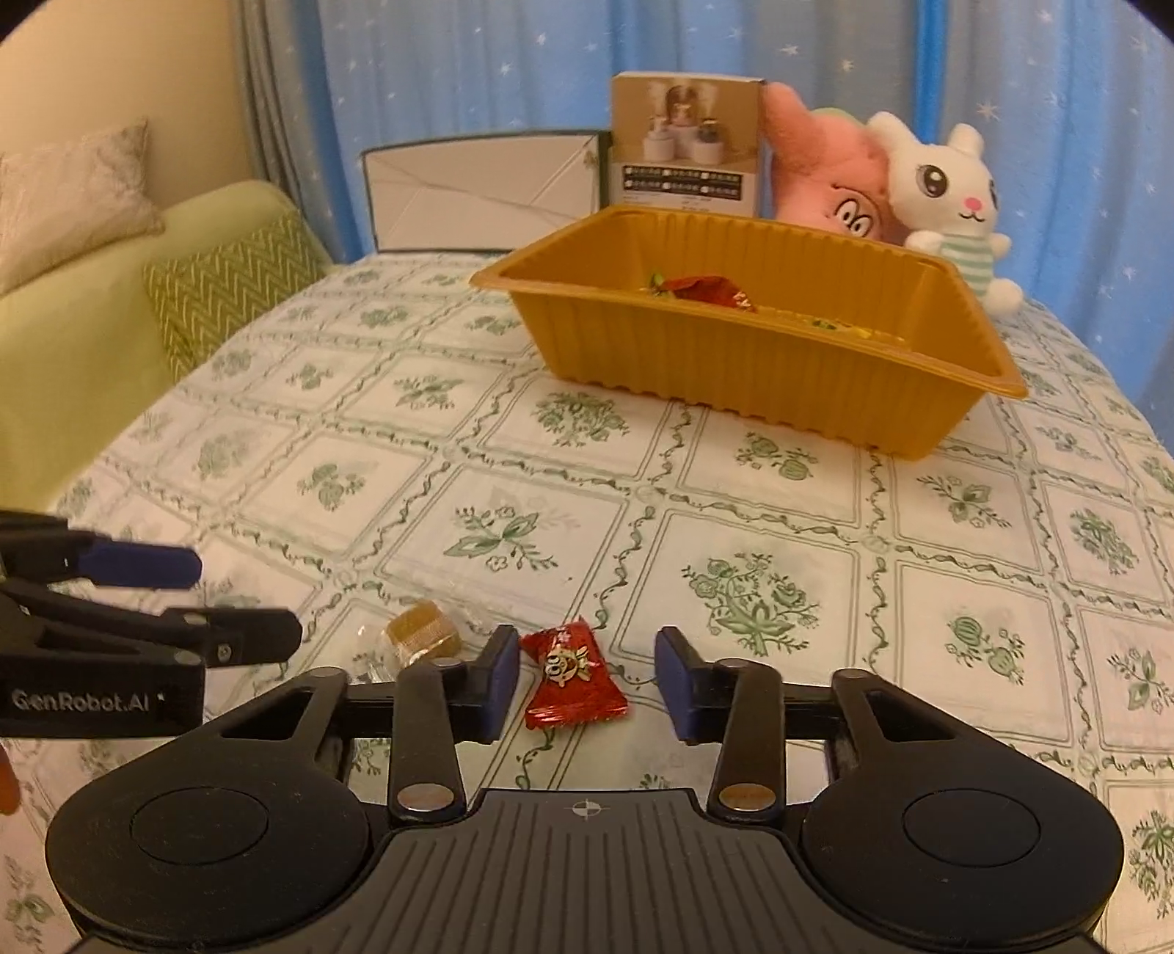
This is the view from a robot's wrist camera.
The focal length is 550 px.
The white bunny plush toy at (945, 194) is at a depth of 12.6 in.
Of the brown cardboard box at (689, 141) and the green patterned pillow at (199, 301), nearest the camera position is the brown cardboard box.
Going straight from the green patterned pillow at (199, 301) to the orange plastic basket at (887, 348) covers 47.5 in.
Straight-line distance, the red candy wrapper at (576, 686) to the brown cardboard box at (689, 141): 17.8 in.
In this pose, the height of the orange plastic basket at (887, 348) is 2.7 in.
